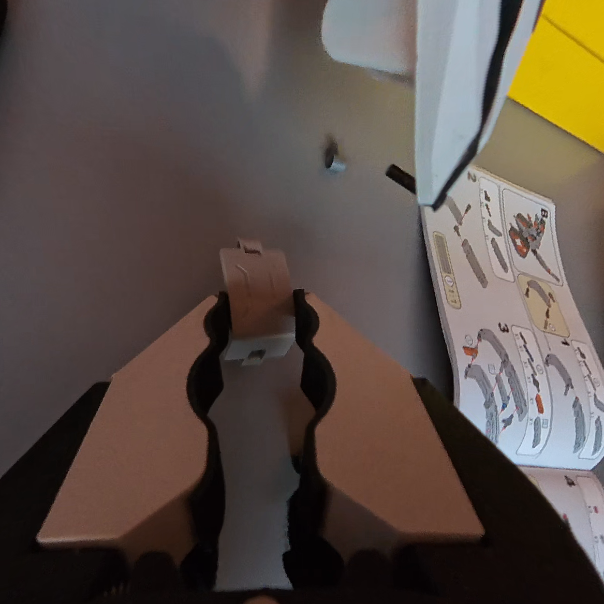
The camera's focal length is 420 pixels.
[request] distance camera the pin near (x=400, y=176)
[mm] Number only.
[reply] 184
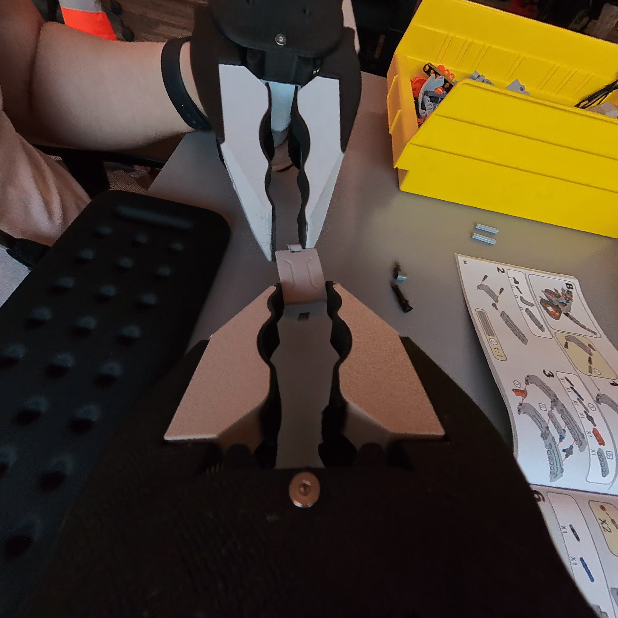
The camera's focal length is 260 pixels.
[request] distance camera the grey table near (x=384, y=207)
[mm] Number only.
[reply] 262
